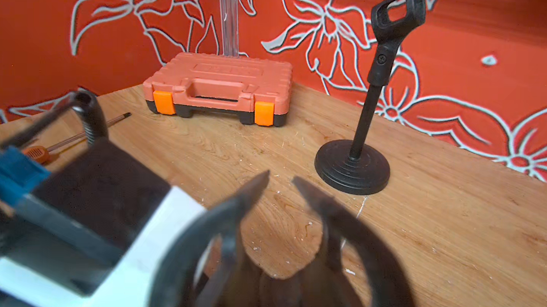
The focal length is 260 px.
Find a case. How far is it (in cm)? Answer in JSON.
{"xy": [219, 84], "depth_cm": 48.4}
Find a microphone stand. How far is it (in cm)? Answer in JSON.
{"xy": [352, 174], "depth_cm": 37.2}
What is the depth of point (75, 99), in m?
0.111
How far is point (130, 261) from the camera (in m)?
0.064
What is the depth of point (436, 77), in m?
0.484
